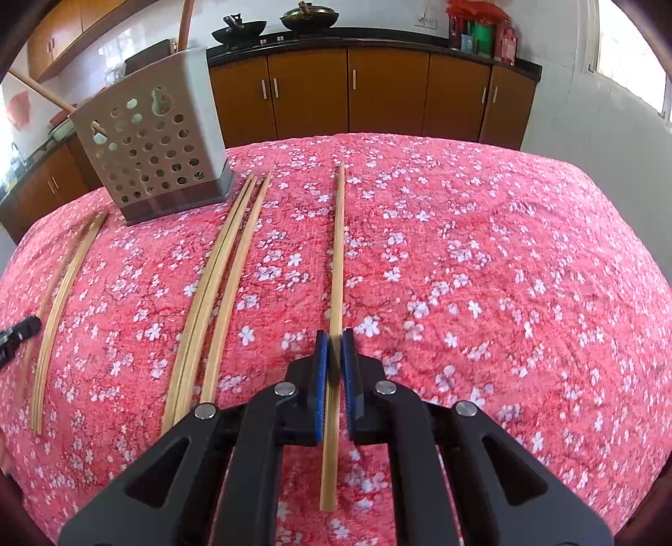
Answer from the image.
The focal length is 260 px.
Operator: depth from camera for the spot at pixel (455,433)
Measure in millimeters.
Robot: 57
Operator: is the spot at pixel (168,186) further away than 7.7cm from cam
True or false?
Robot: True.
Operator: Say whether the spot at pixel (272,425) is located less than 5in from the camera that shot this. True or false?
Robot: True.
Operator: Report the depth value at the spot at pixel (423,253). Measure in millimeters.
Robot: 168
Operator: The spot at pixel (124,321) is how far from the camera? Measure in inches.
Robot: 5.3
